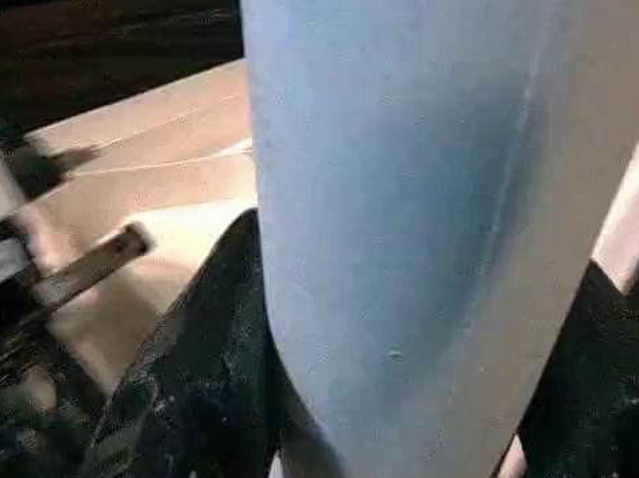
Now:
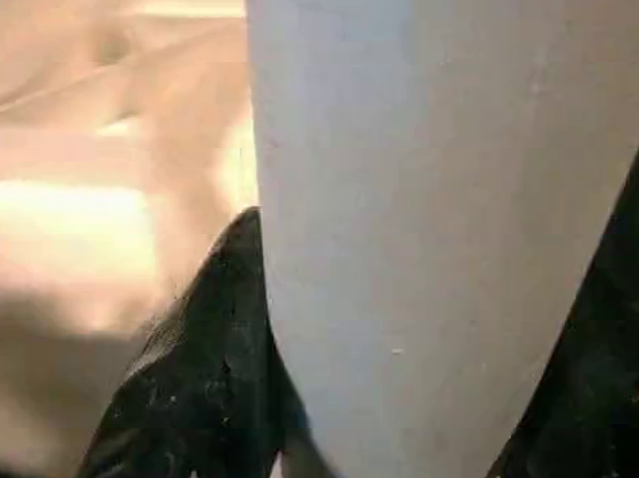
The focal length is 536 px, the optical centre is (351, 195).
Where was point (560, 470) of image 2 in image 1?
on the gripper
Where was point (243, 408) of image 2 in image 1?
on the gripper
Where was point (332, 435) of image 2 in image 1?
moved
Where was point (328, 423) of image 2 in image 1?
moved
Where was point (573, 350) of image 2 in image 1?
on the gripper
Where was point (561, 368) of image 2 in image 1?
on the gripper
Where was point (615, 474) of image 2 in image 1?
on the gripper
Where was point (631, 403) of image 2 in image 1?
on the gripper
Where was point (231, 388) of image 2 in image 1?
on the gripper
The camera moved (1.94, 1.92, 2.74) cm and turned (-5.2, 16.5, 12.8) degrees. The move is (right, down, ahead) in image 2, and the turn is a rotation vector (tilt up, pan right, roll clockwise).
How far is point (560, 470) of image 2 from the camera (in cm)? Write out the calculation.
Same point in image 1: it moves with the camera, so can't triangulate
Estimated depth ≈ 6.9 cm
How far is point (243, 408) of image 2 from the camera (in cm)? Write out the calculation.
Same point in image 1: it moves with the camera, so can't triangulate
Estimated depth ≈ 6.7 cm
